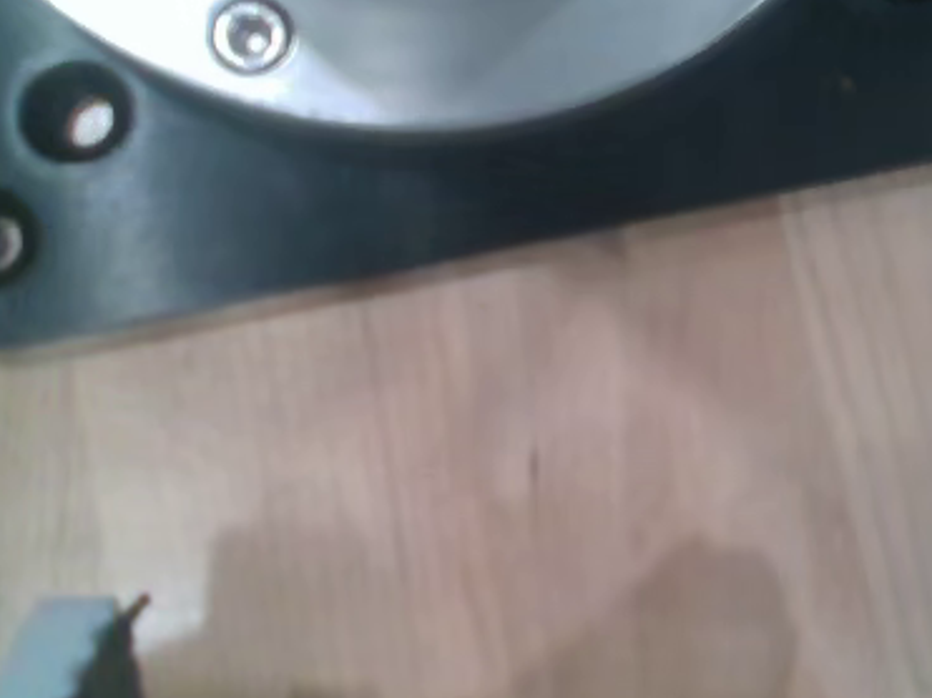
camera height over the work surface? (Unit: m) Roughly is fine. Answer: 0.18
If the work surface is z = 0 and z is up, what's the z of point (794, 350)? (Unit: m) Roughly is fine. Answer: 0.00
